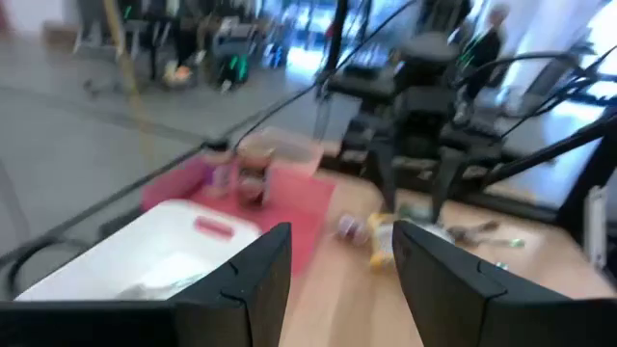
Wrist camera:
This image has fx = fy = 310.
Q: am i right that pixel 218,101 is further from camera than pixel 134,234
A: Yes
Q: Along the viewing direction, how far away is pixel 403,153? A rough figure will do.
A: 15 inches
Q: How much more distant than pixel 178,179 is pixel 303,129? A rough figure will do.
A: 116 inches
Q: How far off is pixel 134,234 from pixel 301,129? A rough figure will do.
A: 124 inches
